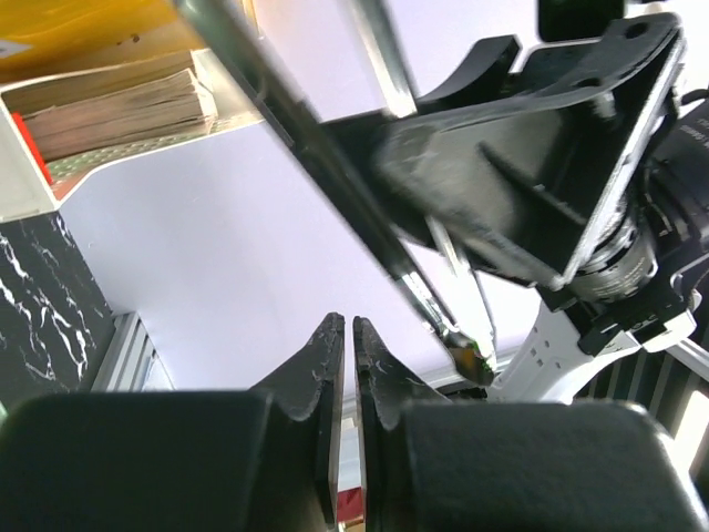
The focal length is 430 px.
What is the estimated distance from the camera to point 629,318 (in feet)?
0.853

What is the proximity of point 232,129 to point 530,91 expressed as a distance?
35.6 centimetres

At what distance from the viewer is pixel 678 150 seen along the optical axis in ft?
0.686

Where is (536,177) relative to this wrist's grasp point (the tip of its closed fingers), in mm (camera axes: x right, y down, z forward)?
(65, -51, 0)

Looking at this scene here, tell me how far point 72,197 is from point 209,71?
0.244 metres

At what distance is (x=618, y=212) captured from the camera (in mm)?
197

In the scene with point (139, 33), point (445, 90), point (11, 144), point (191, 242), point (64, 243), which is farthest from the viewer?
point (191, 242)

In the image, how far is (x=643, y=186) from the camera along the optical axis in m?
0.221

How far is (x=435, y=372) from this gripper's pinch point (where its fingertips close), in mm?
725

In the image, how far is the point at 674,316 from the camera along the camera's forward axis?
0.825 feet

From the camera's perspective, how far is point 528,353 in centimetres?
37.1

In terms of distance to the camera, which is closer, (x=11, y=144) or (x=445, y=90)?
(x=445, y=90)

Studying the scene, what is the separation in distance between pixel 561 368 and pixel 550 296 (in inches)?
2.65

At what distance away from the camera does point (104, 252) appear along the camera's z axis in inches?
22.99

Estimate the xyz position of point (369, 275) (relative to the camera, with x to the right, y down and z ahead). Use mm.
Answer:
(21, 9, 709)

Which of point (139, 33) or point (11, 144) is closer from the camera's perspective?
point (11, 144)

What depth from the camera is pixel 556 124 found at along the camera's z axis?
0.148m

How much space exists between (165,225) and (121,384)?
0.213 meters

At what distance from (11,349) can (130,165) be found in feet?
0.882

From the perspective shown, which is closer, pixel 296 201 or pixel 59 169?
pixel 59 169

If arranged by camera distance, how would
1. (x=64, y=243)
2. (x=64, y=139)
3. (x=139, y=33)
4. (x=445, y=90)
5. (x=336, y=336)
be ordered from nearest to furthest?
(x=336, y=336) → (x=445, y=90) → (x=64, y=139) → (x=139, y=33) → (x=64, y=243)

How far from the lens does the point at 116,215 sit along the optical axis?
0.566 metres

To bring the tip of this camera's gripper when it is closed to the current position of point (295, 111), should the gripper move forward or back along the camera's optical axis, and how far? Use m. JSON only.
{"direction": "back", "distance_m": 0.031}

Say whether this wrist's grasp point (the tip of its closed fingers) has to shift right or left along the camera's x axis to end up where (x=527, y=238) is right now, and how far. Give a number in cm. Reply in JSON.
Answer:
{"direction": "right", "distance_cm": 6.3}

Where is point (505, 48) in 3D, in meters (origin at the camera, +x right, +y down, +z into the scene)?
(0.065, -0.097, 0.187)

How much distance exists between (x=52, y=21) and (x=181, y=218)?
0.314 metres

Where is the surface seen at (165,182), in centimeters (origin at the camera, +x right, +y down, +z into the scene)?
(-24.9, -11.5, 56.1)
